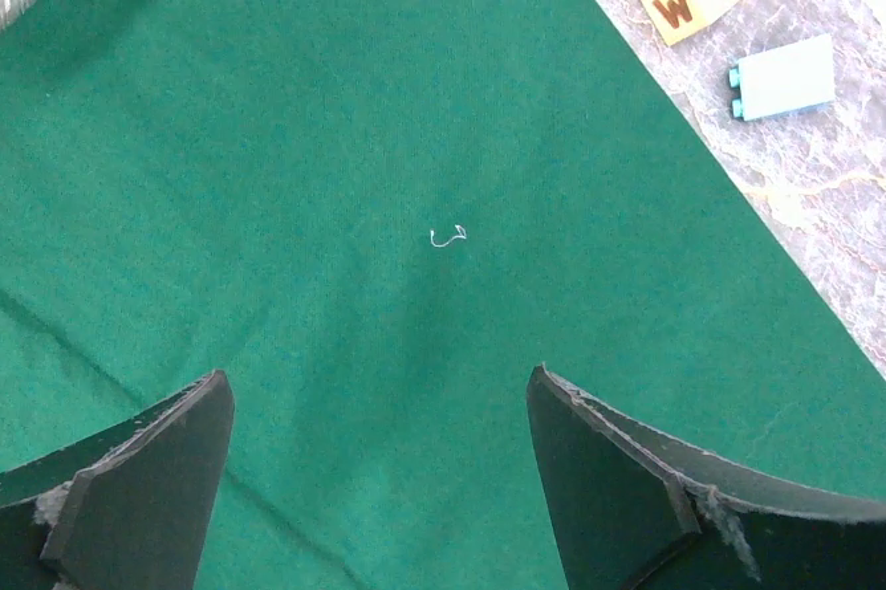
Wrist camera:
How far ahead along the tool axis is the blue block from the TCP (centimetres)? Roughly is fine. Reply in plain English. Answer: Looks like 20 cm.
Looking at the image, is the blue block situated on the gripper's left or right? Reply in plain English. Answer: Looks like right.
